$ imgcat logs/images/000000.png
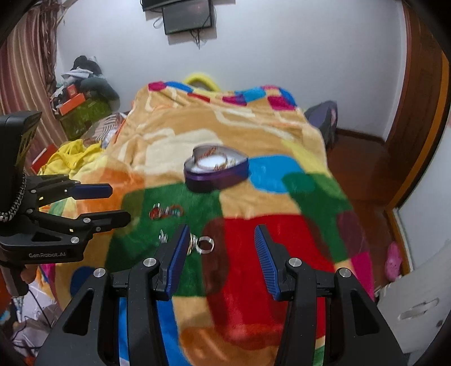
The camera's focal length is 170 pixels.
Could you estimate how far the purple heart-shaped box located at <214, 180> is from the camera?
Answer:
Around 0.243 m.
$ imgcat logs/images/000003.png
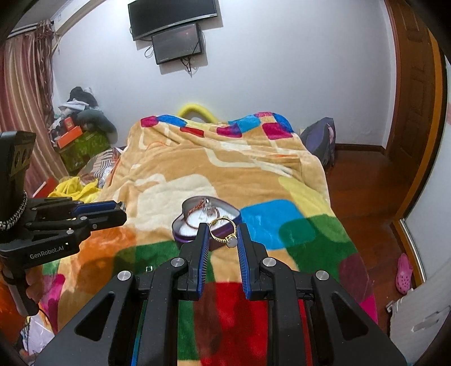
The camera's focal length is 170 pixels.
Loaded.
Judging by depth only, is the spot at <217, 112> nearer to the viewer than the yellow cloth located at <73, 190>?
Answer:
No.
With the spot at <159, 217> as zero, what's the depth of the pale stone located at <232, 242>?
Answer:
Around -0.192 m.
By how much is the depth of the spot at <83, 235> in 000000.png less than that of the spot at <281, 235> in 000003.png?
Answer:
0.130 m.
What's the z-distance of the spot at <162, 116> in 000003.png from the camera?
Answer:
Around 0.782 m.
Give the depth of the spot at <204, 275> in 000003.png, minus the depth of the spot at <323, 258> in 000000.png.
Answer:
-0.085 m.
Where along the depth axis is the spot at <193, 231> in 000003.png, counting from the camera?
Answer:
Around 0.224 m.
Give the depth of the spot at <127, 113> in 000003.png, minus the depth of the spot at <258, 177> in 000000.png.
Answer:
1.162 m.
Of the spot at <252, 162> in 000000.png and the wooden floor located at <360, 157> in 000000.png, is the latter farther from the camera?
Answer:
Yes.
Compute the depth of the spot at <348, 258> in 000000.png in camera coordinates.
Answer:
Around 0.163 m.
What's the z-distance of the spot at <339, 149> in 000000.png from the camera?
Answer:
Around 1.265 m.
